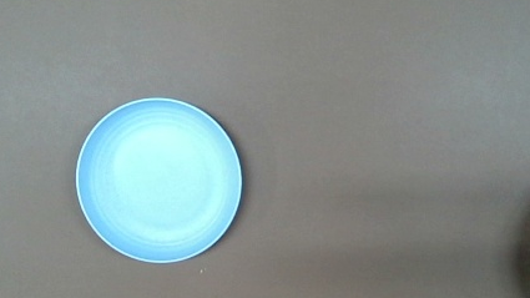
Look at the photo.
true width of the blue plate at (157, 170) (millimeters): 199
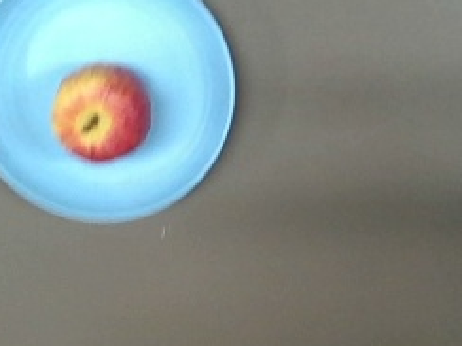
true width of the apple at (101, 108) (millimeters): 69
